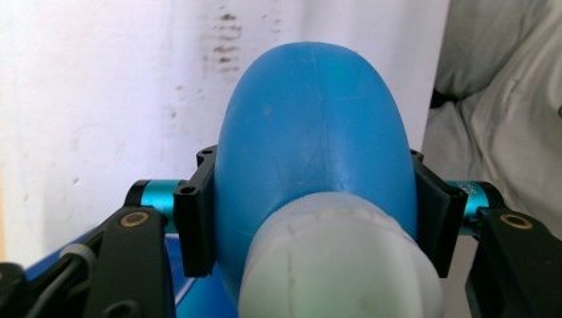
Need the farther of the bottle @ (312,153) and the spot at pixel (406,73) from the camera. the spot at pixel (406,73)
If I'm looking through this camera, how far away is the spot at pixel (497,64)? 431 millimeters
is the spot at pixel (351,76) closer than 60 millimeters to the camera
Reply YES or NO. NO
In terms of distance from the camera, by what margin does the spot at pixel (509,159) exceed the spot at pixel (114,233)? 342 millimeters
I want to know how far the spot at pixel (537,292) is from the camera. 52 millimeters
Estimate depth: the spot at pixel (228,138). 89 millimeters
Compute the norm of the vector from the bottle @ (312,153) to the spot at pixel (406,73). 293 millimeters
